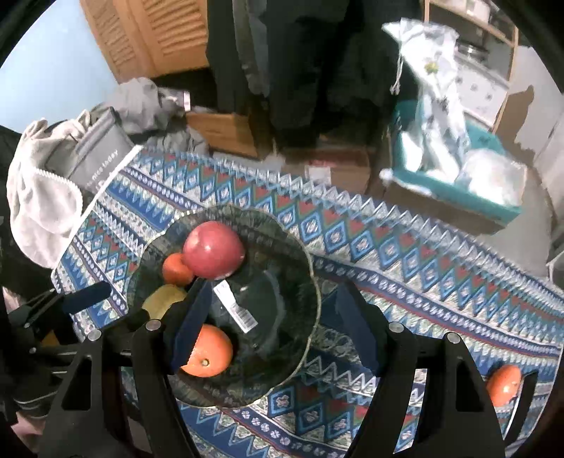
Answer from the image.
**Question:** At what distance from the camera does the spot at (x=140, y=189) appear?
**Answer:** about 36.6 centimetres

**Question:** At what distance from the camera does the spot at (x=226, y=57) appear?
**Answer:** about 39.6 centimetres

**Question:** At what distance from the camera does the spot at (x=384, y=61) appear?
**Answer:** about 29.0 centimetres

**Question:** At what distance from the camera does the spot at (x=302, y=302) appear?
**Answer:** about 21.0 centimetres

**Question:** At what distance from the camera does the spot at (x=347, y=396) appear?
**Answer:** about 16.4 centimetres

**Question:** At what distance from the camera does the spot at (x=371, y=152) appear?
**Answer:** about 59.8 centimetres

